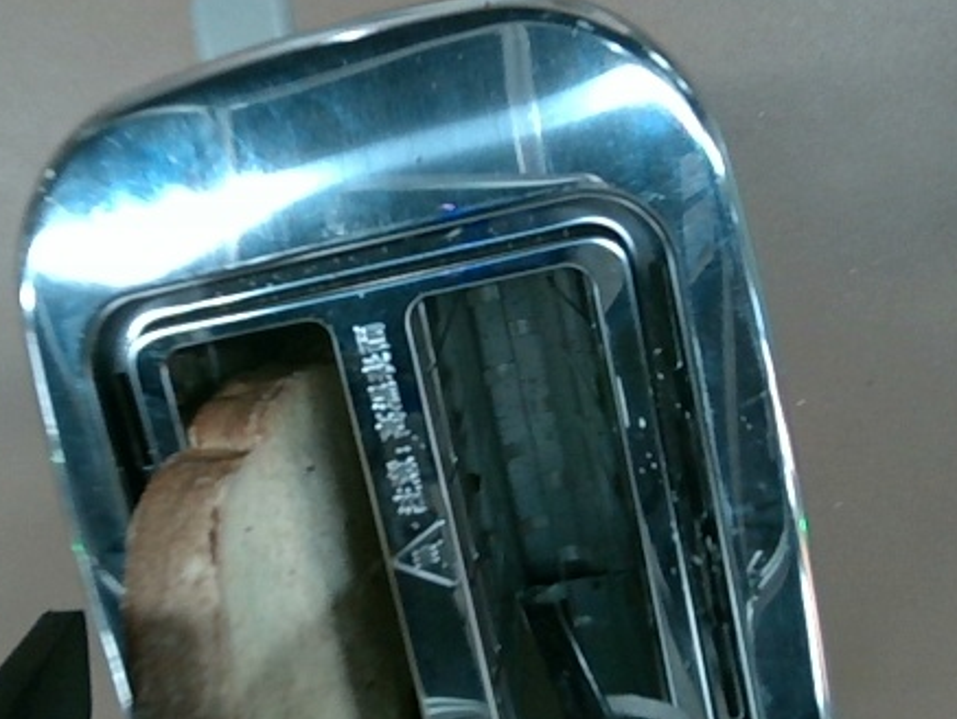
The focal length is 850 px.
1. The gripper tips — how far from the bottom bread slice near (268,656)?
About 0.012 m from the bottom bread slice near (268,656).
